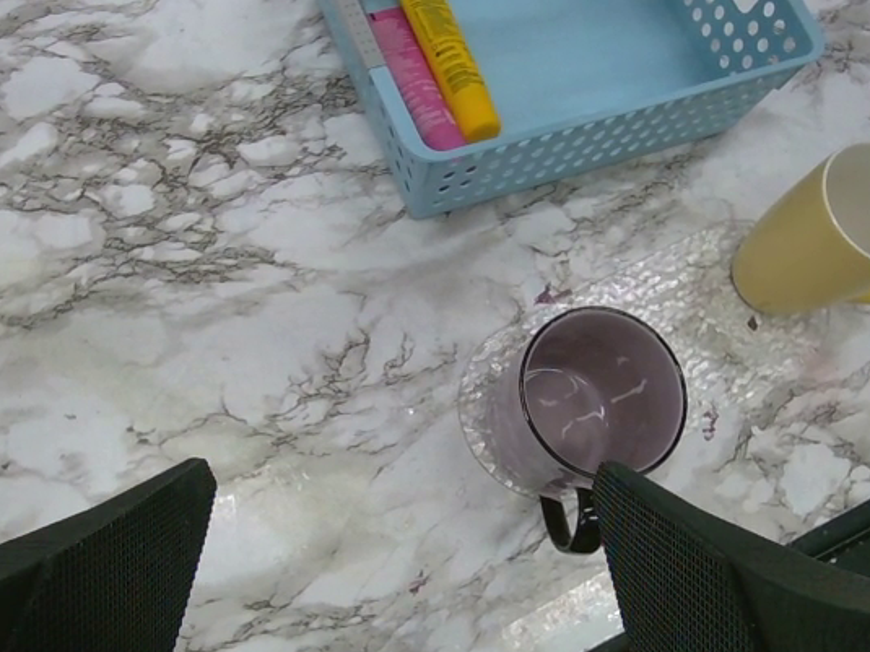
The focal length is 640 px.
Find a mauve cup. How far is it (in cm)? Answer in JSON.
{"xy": [594, 391], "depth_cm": 39.3}
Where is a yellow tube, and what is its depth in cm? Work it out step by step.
Pixel: (431, 20)
Edges: (433, 74), (471, 56)
Size in pixels = sqrt((471 - 433)**2 + (74 - 56)**2) = 42 px
Actual size ~ 2.8 cm
Distance = focal length * actual size / size in pixels = 640 * 2.8 / 42 = 42.7 cm
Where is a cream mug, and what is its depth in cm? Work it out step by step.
Pixel: (861, 223)
Edges: (834, 155), (842, 299)
Size in pixels = sqrt((842 - 834)**2 + (299 - 155)**2) = 144 px
Actual size ~ 8.4 cm
Distance = focal length * actual size / size in pixels = 640 * 8.4 / 144 = 37.3 cm
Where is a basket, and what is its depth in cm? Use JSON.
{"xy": [600, 82], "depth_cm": 47.3}
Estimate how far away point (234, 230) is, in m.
0.400
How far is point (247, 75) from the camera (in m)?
0.429
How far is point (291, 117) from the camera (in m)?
0.426
